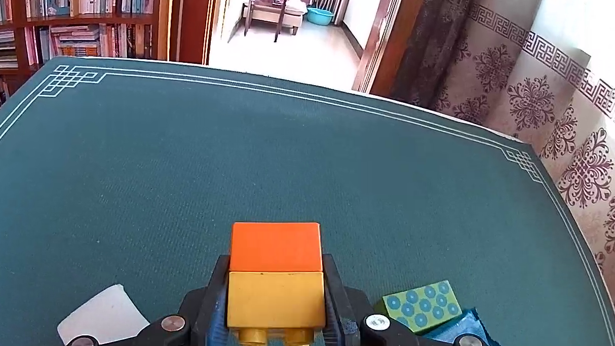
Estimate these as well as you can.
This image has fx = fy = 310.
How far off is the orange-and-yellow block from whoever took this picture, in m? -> 0.101
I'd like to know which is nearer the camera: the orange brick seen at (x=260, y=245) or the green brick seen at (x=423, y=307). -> orange brick
